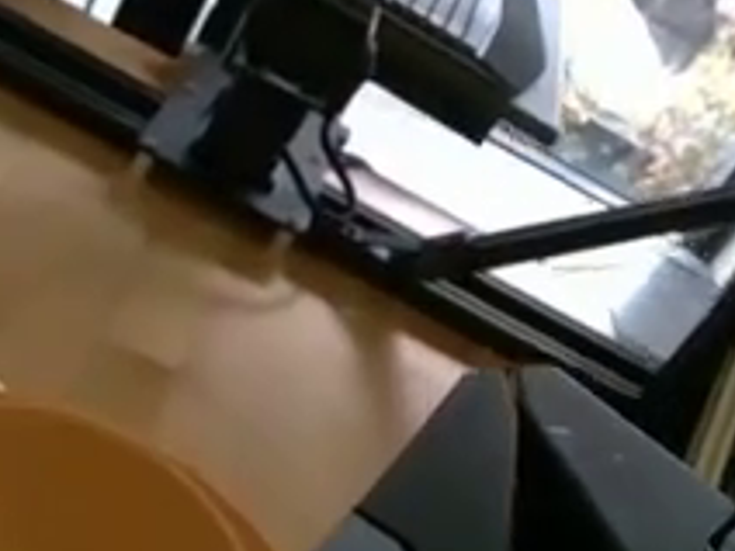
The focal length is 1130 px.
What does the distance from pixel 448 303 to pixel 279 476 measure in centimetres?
25.3

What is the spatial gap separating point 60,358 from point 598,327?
45.0 centimetres

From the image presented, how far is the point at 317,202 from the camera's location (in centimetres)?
78.3

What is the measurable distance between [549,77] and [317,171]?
462 millimetres

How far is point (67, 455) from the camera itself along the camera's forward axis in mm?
426

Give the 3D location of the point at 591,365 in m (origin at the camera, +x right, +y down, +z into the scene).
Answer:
(0.166, 0.066, 0.836)

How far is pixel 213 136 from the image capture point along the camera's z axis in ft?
2.472

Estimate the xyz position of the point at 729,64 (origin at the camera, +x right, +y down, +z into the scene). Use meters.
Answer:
(1.158, -0.677, 3.539)

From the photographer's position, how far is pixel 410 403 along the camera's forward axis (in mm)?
708

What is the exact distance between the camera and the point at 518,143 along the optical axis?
105.2 cm

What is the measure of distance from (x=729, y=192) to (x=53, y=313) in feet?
1.449

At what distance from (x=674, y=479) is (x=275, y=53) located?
658 millimetres

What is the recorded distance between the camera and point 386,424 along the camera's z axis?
2.211 ft

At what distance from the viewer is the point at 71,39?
2.720 feet

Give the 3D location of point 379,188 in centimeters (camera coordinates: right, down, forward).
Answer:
(1.0, -6.7, 85.3)

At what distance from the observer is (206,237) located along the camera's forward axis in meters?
0.727

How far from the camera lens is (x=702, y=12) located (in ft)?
11.390
